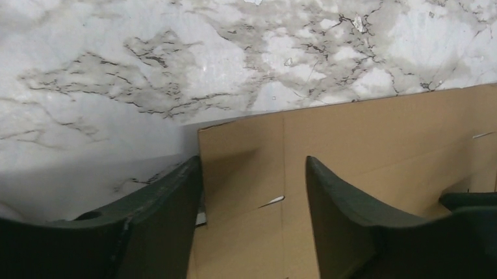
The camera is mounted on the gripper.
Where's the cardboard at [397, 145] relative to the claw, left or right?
right

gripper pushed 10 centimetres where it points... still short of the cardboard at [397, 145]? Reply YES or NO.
NO

